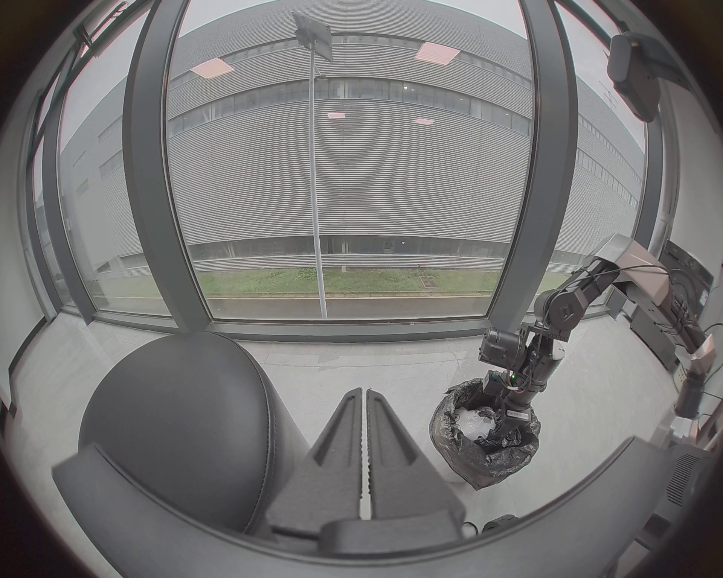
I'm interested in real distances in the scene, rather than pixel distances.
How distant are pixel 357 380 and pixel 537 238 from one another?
0.857 m

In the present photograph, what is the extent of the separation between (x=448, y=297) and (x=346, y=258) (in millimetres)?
482

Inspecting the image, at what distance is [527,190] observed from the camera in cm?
57.4

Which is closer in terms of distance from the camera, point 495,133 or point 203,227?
point 495,133

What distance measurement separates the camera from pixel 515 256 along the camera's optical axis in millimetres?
693

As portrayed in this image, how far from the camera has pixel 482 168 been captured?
0.558m

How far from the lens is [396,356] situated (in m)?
0.754

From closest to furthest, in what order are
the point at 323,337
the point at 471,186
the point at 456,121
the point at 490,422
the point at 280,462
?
the point at 280,462
the point at 490,422
the point at 456,121
the point at 471,186
the point at 323,337

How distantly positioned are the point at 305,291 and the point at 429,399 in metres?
0.615

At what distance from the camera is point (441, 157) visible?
54.5 cm

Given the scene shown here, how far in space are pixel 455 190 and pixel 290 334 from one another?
849mm

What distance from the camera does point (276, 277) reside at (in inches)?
29.06

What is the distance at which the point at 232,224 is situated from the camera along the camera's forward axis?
61.4cm

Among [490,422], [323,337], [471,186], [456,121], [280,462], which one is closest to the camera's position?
[280,462]

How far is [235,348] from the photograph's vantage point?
0.225 m

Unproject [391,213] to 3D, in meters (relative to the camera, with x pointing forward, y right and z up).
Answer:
(0.640, 0.099, 0.262)

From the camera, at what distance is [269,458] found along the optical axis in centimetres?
12.7

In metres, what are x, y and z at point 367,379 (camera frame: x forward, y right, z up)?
(0.662, 0.019, -0.321)

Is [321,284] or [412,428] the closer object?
[412,428]

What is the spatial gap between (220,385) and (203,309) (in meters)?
0.832

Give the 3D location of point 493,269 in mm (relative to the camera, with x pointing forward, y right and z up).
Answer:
(771, 585, 94)

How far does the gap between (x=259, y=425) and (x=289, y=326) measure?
70.5 centimetres

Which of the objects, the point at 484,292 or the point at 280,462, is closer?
the point at 280,462
